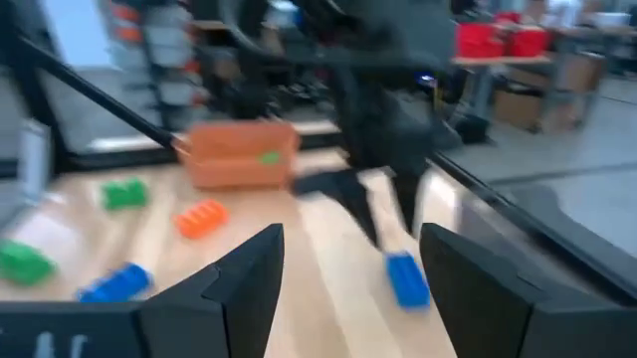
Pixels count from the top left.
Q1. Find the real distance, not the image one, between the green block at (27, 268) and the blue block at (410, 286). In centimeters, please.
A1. 42.7

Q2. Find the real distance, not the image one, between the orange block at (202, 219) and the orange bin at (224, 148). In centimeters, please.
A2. 20.0

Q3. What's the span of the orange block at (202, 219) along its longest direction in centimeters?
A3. 6.6

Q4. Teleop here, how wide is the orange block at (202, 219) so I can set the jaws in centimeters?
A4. 4.1

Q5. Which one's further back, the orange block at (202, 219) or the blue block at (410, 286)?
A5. orange block

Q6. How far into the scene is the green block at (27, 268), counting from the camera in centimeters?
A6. 36.2

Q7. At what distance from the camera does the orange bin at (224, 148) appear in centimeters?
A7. 61.5

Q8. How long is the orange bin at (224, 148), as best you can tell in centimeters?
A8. 18.9

